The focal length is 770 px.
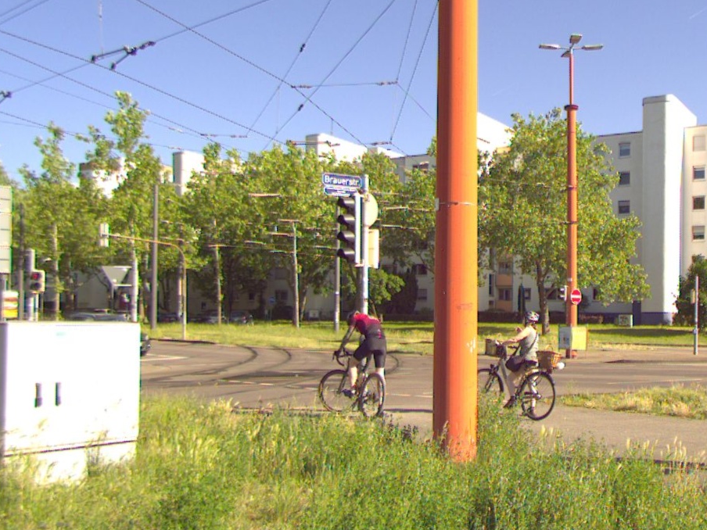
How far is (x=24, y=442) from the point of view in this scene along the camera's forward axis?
7142mm

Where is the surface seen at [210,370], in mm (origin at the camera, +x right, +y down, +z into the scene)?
(-3870, 2882, 22684)

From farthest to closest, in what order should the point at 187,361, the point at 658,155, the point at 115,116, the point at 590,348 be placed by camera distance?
the point at 658,155 → the point at 115,116 → the point at 590,348 → the point at 187,361

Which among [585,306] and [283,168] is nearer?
[283,168]

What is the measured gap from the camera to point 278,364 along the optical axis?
24989mm

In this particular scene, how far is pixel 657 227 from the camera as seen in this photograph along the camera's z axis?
66.9 metres

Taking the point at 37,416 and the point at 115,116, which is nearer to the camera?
the point at 37,416

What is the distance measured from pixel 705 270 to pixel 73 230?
56.7 meters

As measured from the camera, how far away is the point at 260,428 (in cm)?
802

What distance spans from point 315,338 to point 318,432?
33213mm

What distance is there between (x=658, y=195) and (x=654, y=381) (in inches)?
2201

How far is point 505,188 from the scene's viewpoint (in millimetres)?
55343

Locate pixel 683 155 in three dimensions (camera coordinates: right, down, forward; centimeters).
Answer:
(3136, -1020, 6967)

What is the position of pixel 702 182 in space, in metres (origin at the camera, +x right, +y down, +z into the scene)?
(32.77, -7.65, 68.41)

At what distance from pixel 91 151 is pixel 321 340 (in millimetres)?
18489

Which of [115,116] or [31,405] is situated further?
[115,116]

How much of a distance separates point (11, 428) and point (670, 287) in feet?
192

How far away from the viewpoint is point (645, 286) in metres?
67.2

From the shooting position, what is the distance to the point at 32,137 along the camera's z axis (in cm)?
5549

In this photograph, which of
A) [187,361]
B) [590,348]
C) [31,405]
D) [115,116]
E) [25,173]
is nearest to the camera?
[31,405]

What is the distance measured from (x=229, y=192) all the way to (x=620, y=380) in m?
50.9

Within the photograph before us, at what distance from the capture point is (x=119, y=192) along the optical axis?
1912 inches

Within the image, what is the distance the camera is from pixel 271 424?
8.16 metres
